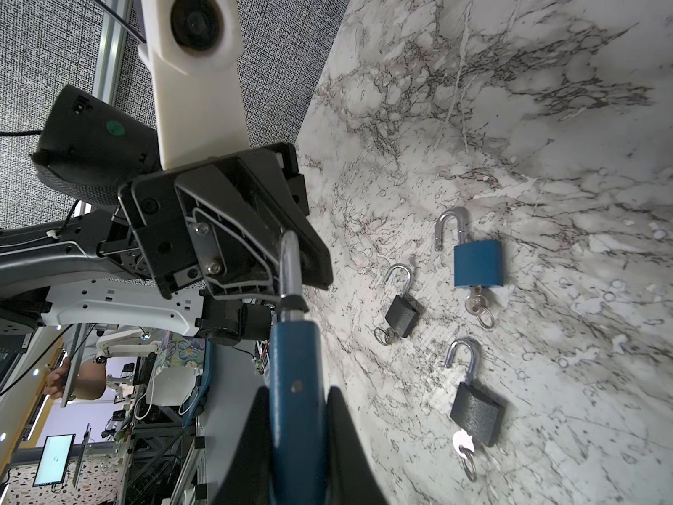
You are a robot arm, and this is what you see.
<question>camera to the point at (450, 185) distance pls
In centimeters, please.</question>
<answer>29.6 cm</answer>
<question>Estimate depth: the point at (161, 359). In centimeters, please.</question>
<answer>80.6 cm</answer>
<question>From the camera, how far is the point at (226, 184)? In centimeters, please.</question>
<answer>12.3 cm</answer>
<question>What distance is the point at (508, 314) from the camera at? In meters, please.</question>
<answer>0.234 m</answer>
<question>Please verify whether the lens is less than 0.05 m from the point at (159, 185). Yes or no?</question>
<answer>No</answer>
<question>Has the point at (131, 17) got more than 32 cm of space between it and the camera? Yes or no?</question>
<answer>Yes</answer>
